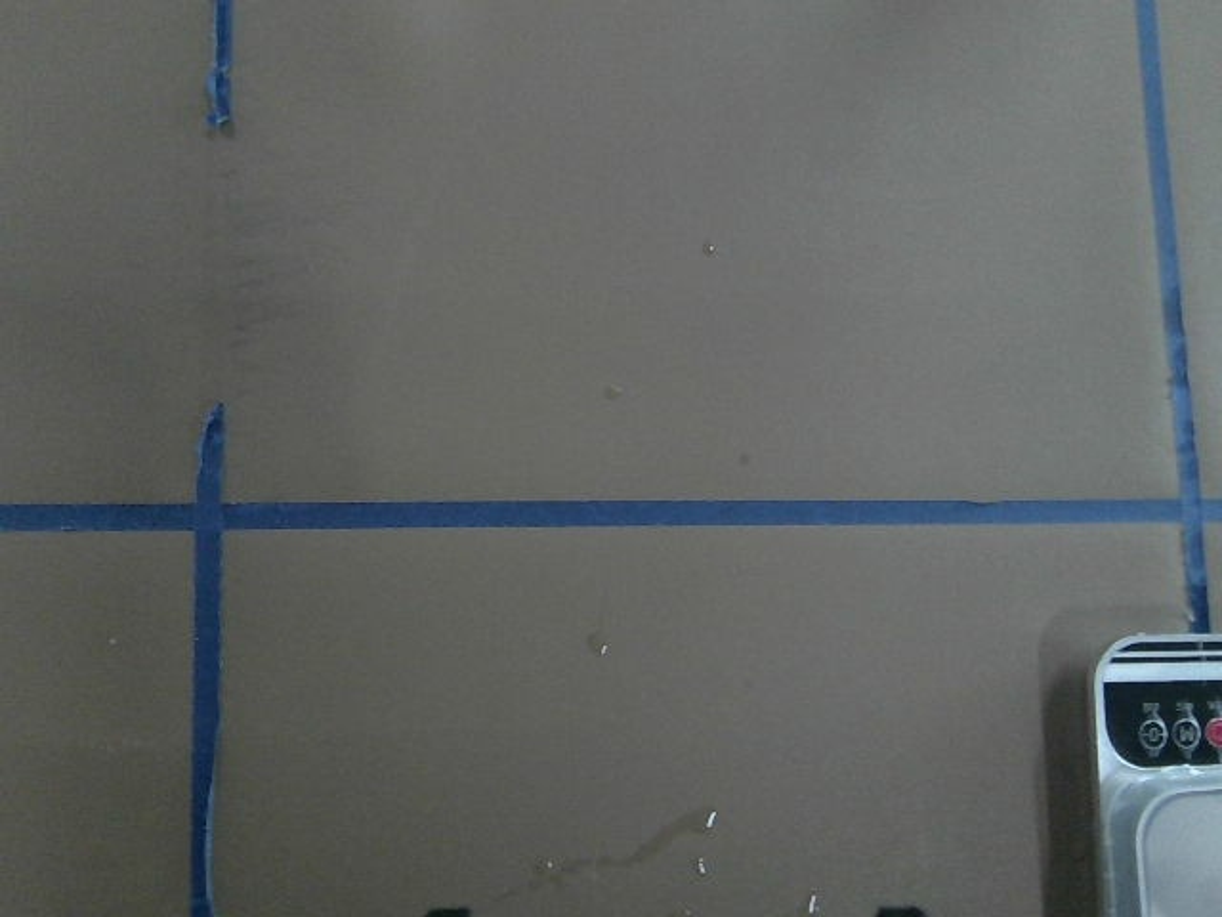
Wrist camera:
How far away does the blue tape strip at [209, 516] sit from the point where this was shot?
330 mm
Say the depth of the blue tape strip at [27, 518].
321 mm
